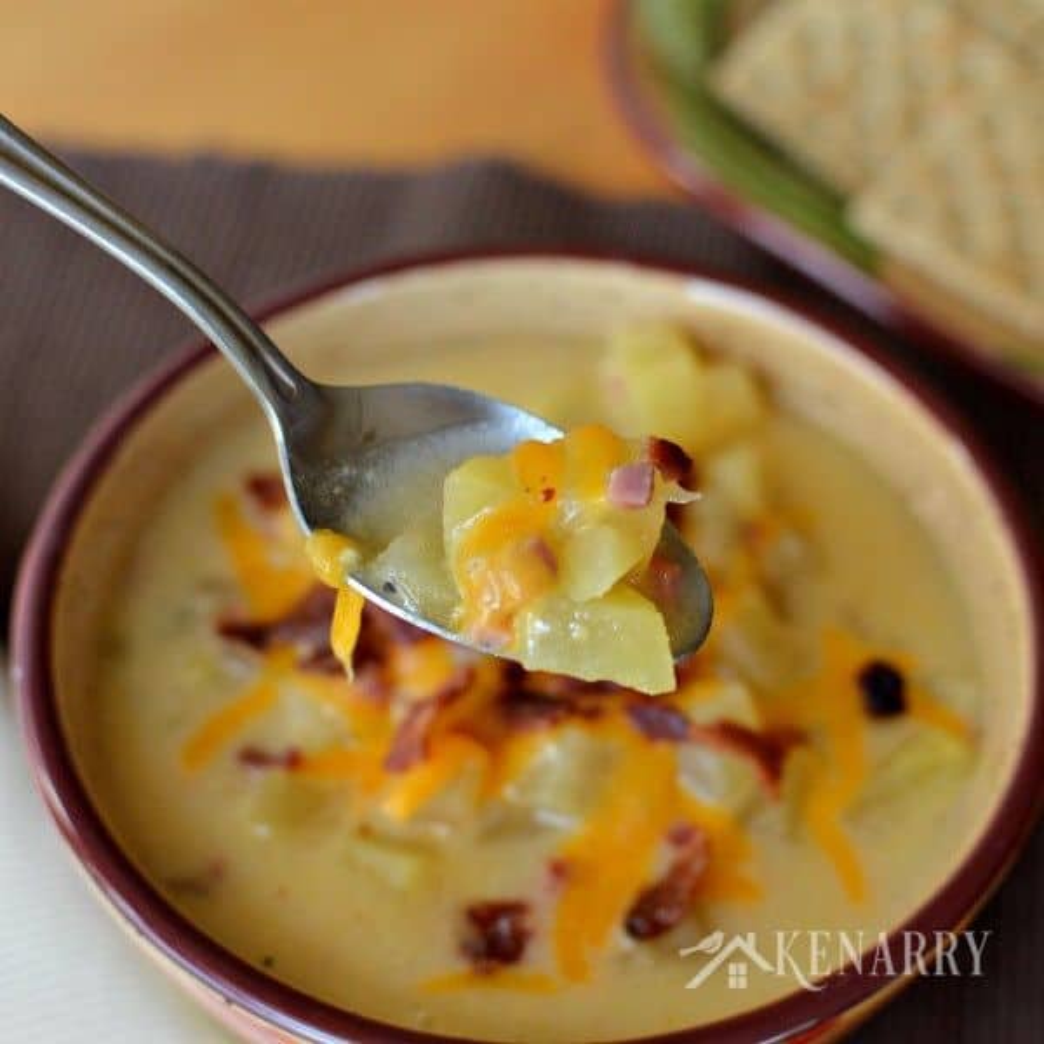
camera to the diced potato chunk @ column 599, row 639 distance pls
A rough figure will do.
273 millimeters.
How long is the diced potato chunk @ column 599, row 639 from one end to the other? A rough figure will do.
19 millimeters.
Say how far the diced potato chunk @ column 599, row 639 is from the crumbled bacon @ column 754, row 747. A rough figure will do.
44 millimeters.
